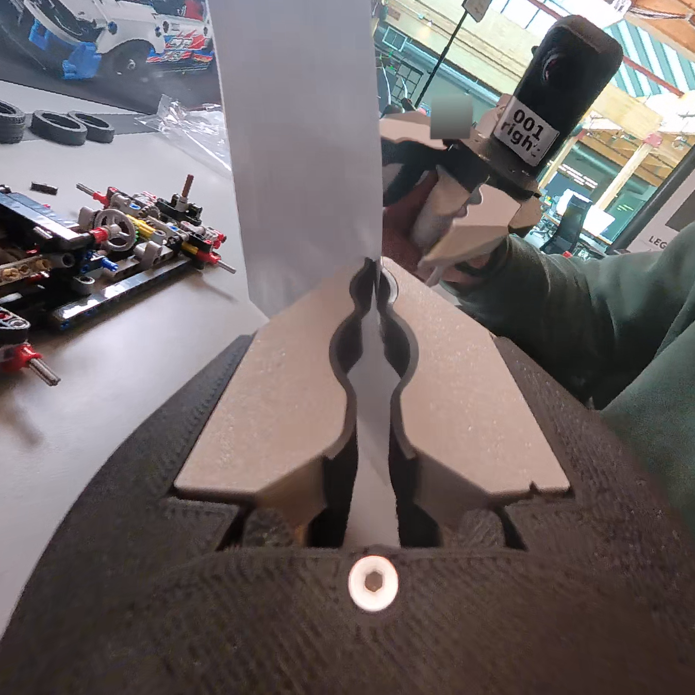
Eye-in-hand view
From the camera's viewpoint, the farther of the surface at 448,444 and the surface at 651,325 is the surface at 651,325.
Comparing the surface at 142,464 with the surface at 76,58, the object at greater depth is the surface at 76,58.
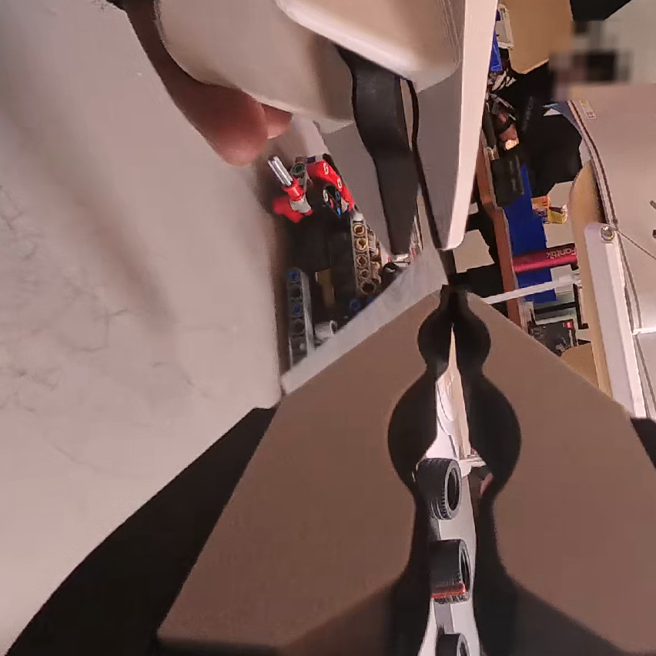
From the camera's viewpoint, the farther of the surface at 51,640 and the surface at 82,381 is the surface at 82,381.
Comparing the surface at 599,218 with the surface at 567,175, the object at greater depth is the surface at 567,175.
